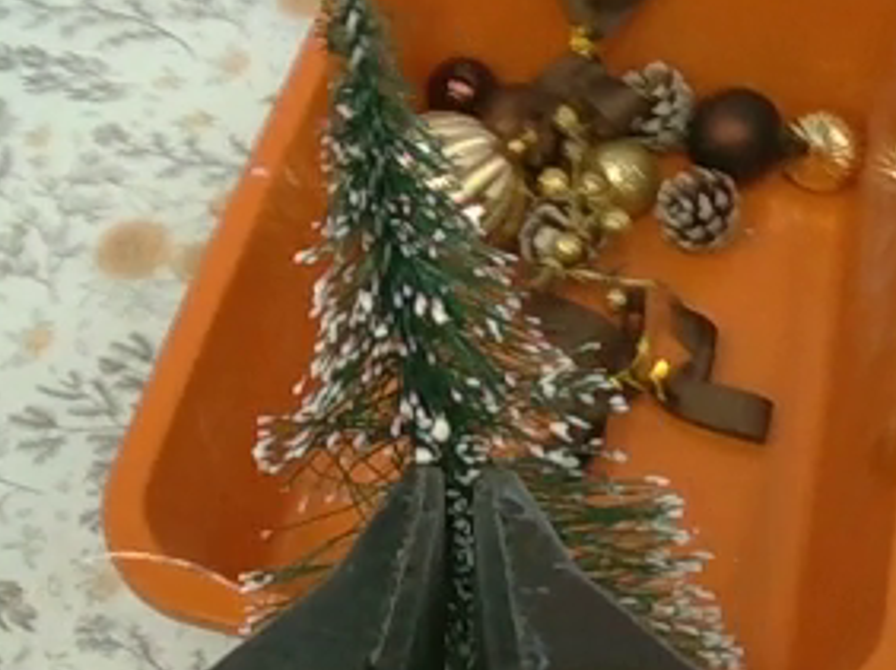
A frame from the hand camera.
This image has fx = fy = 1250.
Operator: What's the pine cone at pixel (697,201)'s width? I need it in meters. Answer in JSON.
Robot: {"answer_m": 0.037}
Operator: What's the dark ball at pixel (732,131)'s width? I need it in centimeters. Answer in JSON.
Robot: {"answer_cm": 4.5}
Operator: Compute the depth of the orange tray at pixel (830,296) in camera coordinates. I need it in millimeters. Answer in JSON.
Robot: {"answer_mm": 575}
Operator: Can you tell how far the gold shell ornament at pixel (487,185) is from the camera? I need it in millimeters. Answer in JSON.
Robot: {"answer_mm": 553}
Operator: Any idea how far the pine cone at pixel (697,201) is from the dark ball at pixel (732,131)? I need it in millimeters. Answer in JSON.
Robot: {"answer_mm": 42}
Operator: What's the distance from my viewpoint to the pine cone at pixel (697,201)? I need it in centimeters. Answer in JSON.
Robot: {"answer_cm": 57.6}
